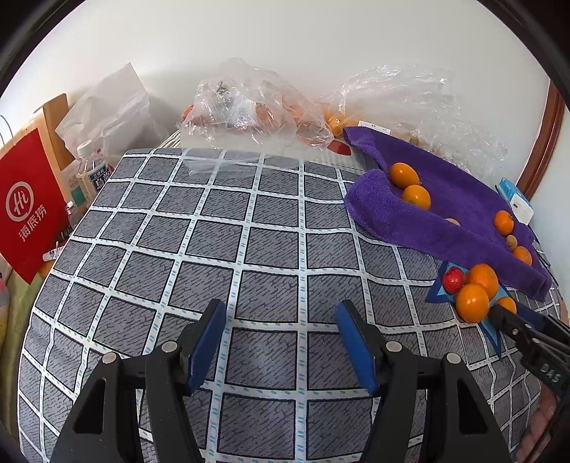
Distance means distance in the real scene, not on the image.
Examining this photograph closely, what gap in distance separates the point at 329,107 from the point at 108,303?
39.7cm

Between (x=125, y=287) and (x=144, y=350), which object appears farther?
(x=125, y=287)

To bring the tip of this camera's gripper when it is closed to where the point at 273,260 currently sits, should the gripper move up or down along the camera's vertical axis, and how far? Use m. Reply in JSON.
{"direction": "up", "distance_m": 0.025}

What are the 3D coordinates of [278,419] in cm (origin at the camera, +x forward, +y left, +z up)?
(8.3, 0.2, -8.5)

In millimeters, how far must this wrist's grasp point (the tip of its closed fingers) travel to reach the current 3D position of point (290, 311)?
8

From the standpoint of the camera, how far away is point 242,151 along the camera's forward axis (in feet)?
0.72

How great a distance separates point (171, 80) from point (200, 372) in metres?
0.53

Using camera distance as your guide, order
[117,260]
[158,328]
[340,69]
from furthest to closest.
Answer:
[340,69] > [117,260] > [158,328]

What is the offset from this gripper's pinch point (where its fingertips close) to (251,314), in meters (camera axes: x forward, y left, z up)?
(-0.010, 0.017, -0.004)

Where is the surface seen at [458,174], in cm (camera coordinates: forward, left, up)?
(27.2, -30.6, 12.6)

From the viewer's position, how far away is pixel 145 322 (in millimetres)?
103

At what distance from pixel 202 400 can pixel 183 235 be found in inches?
4.44

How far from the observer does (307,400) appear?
91 mm

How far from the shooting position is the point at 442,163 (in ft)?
0.90

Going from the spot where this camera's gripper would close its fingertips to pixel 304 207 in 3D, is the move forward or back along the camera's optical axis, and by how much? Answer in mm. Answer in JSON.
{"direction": "forward", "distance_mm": 55}

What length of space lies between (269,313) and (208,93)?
281 millimetres

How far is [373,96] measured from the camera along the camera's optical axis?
30.5 centimetres

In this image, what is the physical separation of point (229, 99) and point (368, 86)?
25.4 cm

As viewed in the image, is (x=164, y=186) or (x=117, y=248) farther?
(x=164, y=186)

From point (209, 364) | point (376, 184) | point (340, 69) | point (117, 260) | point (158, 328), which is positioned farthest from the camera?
point (340, 69)

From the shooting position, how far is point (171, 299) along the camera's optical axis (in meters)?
0.12

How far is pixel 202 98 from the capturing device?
22.1cm

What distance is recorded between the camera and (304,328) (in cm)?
11.8

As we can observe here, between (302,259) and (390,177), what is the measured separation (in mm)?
167

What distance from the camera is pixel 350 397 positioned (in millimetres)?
92

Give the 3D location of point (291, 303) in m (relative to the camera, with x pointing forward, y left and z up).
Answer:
(0.128, -0.006, -0.034)

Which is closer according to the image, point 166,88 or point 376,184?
point 376,184
